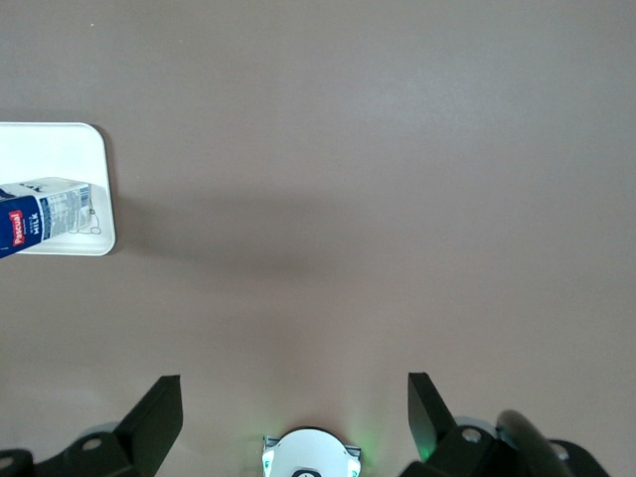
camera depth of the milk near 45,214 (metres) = 0.541
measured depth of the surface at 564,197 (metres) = 0.580
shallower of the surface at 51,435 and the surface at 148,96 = surface at 148,96
